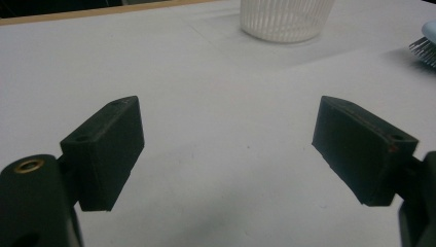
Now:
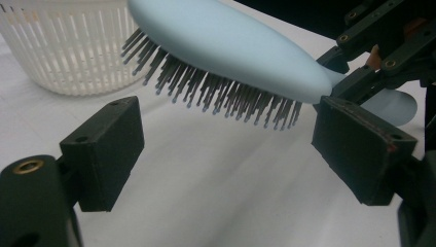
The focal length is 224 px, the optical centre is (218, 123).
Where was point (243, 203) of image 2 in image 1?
[421, 124]
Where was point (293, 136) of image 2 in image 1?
out of view
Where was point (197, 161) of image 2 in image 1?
[373, 92]
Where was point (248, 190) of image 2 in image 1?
[424, 119]
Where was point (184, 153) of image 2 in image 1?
[361, 86]
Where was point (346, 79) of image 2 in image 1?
moved
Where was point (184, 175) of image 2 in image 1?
[364, 98]
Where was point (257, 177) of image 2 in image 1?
[433, 113]
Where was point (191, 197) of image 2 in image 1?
[374, 110]
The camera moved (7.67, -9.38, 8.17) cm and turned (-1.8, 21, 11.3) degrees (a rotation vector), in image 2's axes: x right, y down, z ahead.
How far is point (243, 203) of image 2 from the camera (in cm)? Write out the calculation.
Same point in image 1: (421, 124)
Lens distortion: small
Without the rotation = (421, 124) rotated by (1.8, -21, -11.3) degrees = (302, 93)
Shift in y = 93 - 203 = -110 px
Pixels from centre = 93 - 123 = -30 px
Depth = (focal length * move down - pixels from centre * move ahead) / shift = (224 * (-9.38) - (-30) * 8.17) / (-110) = (-2101.12 - (-245.1)) / (-110) = -1856.02 / (-110) = 16.9 cm
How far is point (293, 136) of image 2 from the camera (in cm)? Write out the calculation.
Same point in image 1: out of view, so can't triangulate
Depth ~ 23.2 cm
